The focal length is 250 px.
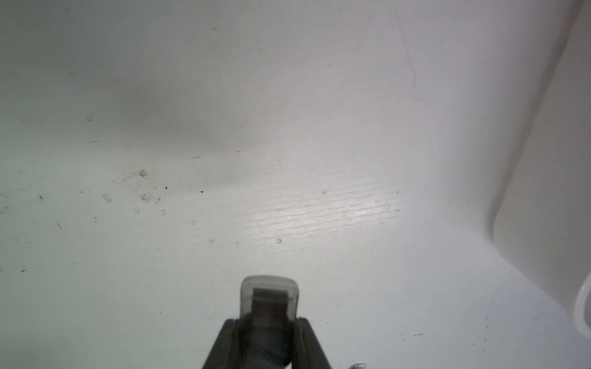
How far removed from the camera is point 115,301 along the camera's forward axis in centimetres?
16.4

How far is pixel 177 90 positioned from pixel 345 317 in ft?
0.68

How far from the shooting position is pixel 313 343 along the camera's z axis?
78 millimetres

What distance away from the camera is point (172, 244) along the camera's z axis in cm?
15.8

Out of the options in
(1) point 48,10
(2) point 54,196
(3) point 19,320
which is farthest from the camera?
(3) point 19,320

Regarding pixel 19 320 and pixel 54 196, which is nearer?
pixel 54 196

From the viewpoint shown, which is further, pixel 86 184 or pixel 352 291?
pixel 352 291

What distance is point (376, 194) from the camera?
6.90 inches

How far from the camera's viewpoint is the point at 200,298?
17.8 centimetres

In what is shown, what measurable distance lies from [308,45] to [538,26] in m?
0.13

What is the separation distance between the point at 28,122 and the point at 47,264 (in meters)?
0.09

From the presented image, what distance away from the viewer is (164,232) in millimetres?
154

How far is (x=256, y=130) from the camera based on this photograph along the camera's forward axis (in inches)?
5.65

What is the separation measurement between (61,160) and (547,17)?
0.932 feet

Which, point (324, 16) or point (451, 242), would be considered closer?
point (324, 16)

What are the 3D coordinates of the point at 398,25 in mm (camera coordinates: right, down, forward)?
(54, -79, 140)

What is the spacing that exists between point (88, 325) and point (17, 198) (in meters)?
0.10

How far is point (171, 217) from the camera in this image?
0.497 ft

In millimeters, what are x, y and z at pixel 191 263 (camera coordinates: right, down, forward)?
(-73, 52, 166)

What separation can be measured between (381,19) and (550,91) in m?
0.12

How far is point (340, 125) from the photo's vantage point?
0.501ft

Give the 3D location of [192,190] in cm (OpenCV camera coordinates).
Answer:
(-6.5, 0.4, 14.8)

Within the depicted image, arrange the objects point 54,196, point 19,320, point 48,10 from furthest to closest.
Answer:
point 19,320, point 54,196, point 48,10
